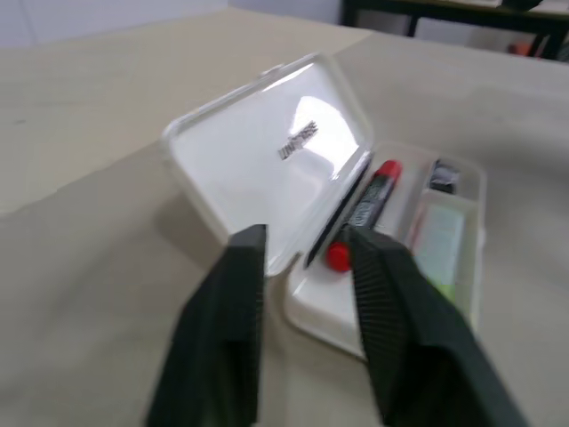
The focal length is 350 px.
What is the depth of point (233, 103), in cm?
17.9
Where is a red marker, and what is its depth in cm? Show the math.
Pixel: (366, 213)
Edge pixels: (353, 208), (376, 221)
Size in pixels = sqrt((376 - 353)^2 + (221 - 208)^2) = 26 px
Real size ≈ 1.6 cm
Depth = focal length * real size / size in pixels = 350 * 1.6 / 26 = 21.5 cm
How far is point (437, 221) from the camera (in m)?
0.225
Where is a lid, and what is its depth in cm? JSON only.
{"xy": [271, 155], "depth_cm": 19.2}
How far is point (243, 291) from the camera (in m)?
0.068
